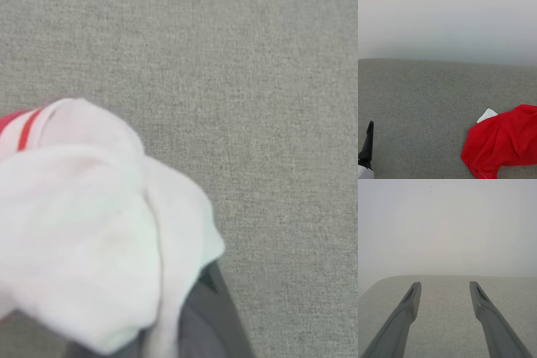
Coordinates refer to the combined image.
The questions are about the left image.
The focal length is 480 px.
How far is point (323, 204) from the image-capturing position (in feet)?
0.815

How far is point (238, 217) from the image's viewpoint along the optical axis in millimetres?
235

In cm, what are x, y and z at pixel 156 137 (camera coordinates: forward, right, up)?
(23.8, -1.1, 2.0)

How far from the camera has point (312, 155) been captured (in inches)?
10.13

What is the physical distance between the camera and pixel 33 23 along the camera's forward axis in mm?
245

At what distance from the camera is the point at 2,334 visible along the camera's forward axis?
19.7 centimetres

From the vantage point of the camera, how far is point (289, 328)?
0.224m

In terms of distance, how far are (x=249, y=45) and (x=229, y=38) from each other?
0.041 ft

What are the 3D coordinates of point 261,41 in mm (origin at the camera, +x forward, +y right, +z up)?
(277, 48, 79)

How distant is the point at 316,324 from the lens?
0.228 m

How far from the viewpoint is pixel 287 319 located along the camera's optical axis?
0.226 meters

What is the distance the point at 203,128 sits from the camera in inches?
9.73

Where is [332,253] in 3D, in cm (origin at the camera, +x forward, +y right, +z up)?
(24.1, 7.3, -3.5)
